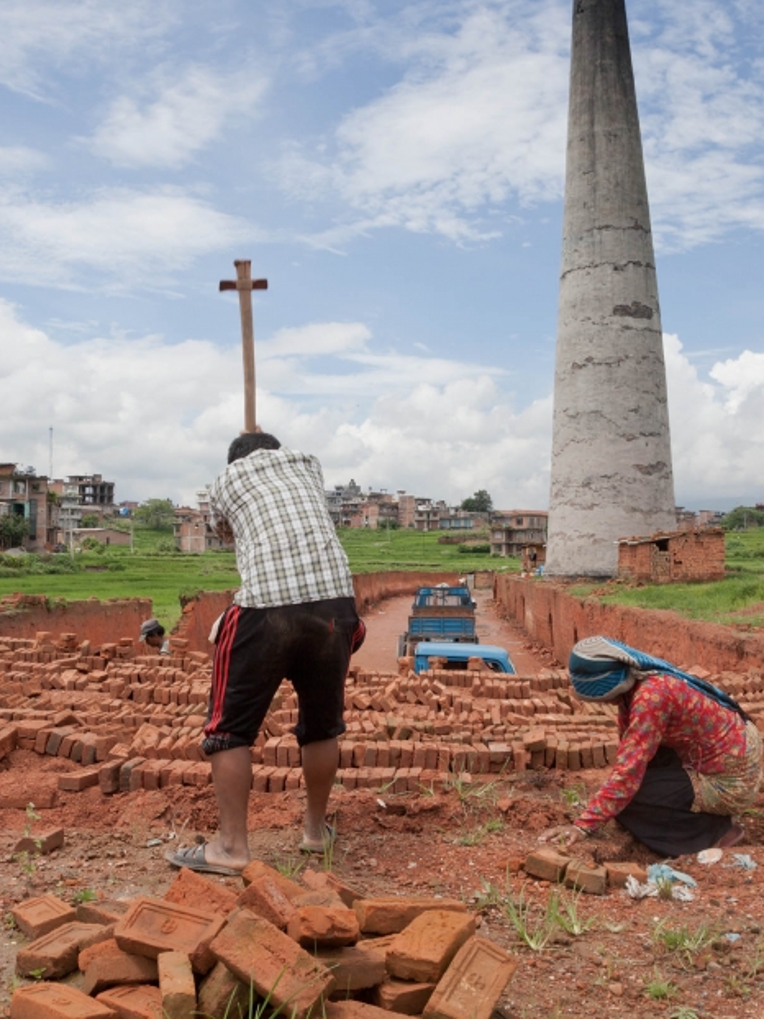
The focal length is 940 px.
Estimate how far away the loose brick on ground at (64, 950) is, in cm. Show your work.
Edge pixels: (20, 976), (111, 925)
Real size ≈ 29.7 cm
Size in pixels = sqrt((111 - 20)^2 + (976 - 925)^2) = 104 px
Distance = focal length * real size / size in pixels = 940 * 29.7 / 104 = 268.4 cm
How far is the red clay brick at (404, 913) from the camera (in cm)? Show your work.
Edge pixels: (356, 916), (467, 910)
Real size ≈ 32.0 cm
Size in pixels = sqrt((467 - 356)^2 + (916 - 910)^2) = 111 px
Distance = focal length * real size / size in pixels = 940 * 32.0 / 111 = 271.0 cm
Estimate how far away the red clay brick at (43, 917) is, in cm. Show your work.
Edge pixels: (19, 929), (70, 904)
Real size ≈ 17.8 cm
Size in pixels = sqrt((70 - 19)^2 + (929 - 904)^2) = 57 px
Distance = focal length * real size / size in pixels = 940 * 17.8 / 57 = 293.5 cm
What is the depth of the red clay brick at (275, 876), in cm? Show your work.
Edge pixels: (243, 869), (305, 891)
Real size ≈ 19.9 cm
Size in pixels = sqrt((305 - 243)^2 + (891 - 869)^2) = 66 px
Distance = focal length * real size / size in pixels = 940 * 19.9 / 66 = 283.4 cm
